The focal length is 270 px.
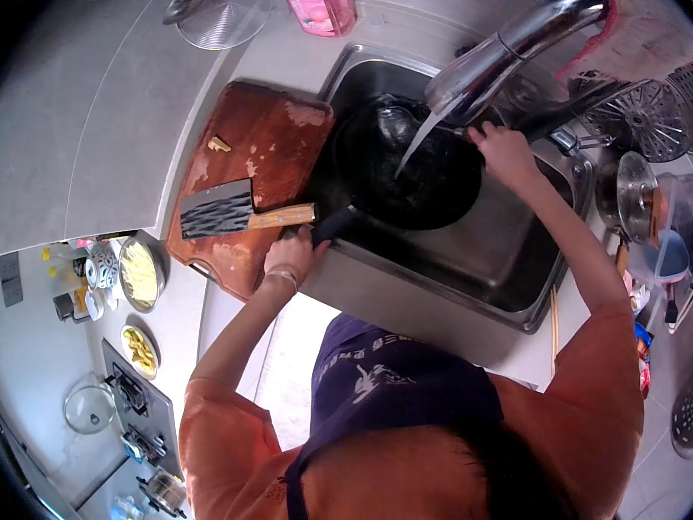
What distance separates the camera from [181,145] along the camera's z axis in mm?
439

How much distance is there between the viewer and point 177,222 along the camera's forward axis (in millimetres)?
495

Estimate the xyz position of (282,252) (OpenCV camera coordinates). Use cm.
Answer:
(-10.0, -1.2, 40.8)

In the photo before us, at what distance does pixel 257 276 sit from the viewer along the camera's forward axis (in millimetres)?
482

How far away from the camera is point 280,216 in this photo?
432 millimetres

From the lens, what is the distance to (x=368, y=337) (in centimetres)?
50.4

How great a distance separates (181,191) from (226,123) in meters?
0.172

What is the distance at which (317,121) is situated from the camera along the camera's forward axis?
0.416m

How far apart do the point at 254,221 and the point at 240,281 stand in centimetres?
12.4

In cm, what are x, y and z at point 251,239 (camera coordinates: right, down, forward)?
(-17.5, -3.9, 47.0)

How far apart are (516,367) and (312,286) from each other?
455 millimetres

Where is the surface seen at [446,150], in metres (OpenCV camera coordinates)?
(0.247, -0.275, 0.593)

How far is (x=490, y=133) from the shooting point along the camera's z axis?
0.309 meters

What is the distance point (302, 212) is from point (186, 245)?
28.9 cm

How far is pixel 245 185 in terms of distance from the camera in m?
0.450

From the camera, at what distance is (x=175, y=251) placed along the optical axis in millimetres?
510
